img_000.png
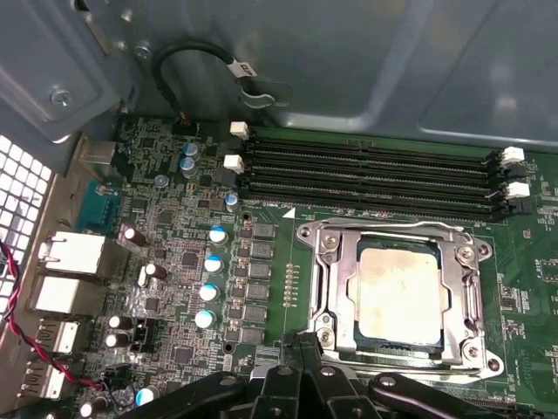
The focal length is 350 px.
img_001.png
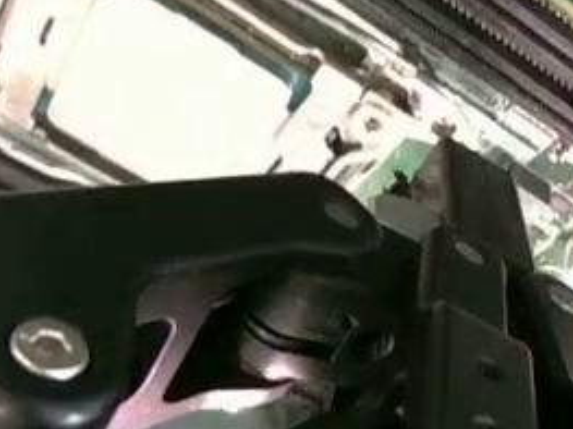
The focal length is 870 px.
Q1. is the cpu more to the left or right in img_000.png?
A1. right

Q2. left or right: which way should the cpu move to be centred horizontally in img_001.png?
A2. right

